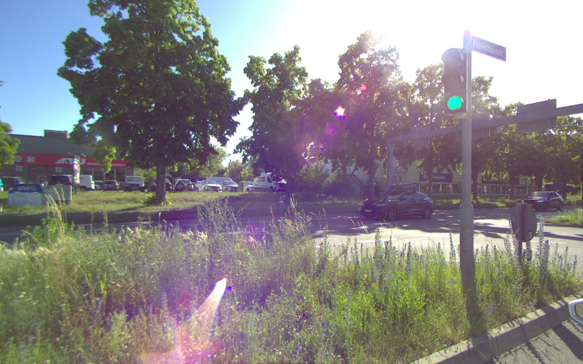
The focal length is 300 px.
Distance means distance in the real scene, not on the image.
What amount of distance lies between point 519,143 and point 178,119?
158 ft

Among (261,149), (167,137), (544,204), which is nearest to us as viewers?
(167,137)

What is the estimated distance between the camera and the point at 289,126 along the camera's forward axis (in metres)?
21.5

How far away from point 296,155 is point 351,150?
10.9 meters

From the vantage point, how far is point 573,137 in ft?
184

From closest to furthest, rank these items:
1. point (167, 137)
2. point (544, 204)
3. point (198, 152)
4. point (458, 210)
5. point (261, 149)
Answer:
1. point (458, 210)
2. point (167, 137)
3. point (198, 152)
4. point (261, 149)
5. point (544, 204)

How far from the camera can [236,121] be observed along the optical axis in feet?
63.0

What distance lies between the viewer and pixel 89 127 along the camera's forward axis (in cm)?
2046

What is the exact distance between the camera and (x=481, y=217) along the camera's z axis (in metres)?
16.9

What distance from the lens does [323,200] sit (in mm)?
27884

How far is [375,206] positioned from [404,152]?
56.6 ft

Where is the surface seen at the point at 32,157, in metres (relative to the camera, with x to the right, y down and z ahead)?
(-37.42, -3.71, 42.91)

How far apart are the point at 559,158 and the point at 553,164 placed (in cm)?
122

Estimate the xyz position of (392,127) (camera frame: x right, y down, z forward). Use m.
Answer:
(9.12, -5.01, 27.67)

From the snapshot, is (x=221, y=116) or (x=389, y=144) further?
(x=389, y=144)

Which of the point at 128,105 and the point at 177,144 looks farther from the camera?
the point at 128,105

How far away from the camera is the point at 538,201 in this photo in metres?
26.2

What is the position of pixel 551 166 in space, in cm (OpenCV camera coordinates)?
(4160, -273, 4823)

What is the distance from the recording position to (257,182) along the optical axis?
38.0 metres

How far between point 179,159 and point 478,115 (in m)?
21.0

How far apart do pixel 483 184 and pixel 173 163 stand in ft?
194

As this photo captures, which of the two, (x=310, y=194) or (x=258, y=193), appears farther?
(x=310, y=194)

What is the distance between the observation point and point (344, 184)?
38.3 metres
